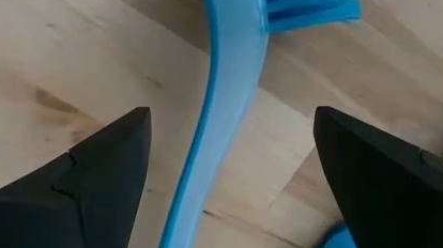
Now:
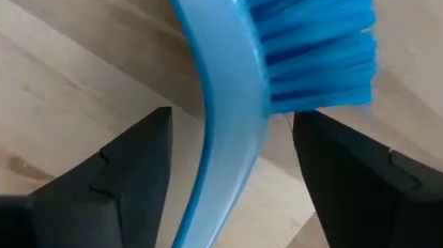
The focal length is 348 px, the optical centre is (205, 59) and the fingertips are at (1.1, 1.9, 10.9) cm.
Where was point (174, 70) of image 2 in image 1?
[182, 7]
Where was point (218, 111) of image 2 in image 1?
[221, 31]
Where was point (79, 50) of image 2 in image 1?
out of view
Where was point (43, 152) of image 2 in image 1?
[65, 85]
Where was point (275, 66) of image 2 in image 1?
out of view
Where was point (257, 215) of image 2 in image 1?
[261, 144]
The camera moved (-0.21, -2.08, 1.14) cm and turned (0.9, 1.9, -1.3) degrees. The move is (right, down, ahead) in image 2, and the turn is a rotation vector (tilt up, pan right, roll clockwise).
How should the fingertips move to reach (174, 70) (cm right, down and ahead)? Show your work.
Match in image 1: (182, 7)
Lens distortion: small
Corrected for the turn = (182, 7) rotated by (-0.9, -1.9, 1.3) degrees = (172, 12)
Shift in y = 12 − 70 = -58 px
Pixels from centre = 12 − 59 = -47 px
Depth = (focal length × move down − pixels from centre × move ahead) / shift = (348 × (-2.08) − (-47) × 1.14) / (-58) = (-723.84 − (-53.58)) / (-58) = -670.26 / (-58) = 11.6 cm
Right of the camera = (x − centre x) × depth / focal length = (174 − 205) × 11.6 / 348 = -1.0 cm
Down from the camera = (y − centre y) × depth / focal length = (70 − 59) × 11.6 / 348 = 0.4 cm
Offset = (right, down, depth) − fingertips = (-1.0, 0.4, 11.6) − (1.1, 1.9, 10.9) = (-2.1, -1.5, 0.7) cm
Between the fingers? maybe
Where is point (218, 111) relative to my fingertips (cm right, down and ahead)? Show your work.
Match in image 1: (221, 31)
Lens distortion: small
Corrected for the turn = (221, 31) rotated by (-0.9, -1.9, 1.3) degrees = (210, 37)
Shift in y = 37 − 111 = -74 px
Pixels from centre = 37 − 59 = -22 px
Depth = (focal length × move down − pixels from centre × move ahead) / shift = (348 × (-2.08) − (-22) × 1.14) / (-74) = (-723.84 − (-25.08)) / (-74) = -698.76 / (-74) = 9.4 cm
Right of the camera = (x − centre x) × depth / focal length = (218 − 205) × 9.4 / 348 = 0.4 cm
Down from the camera = (y − centre y) × depth / focal length = (111 − 59) × 9.4 / 348 = 1.4 cm
Offset = (right, down, depth) − fingertips = (0.4, 1.4, 9.4) − (1.1, 1.9, 10.9) = (-0.7, -0.5, -1.5) cm
Between the fingers? yes
